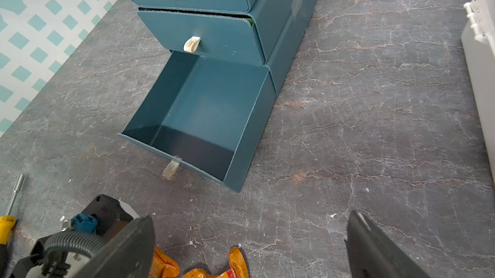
range to the bottom drawer at x=200, y=107 from gripper tips:
0.313 meters
